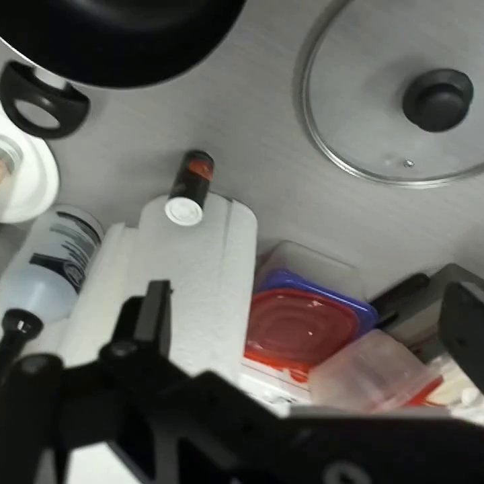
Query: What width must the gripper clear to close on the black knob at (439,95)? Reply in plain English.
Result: 6.3cm, roughly.
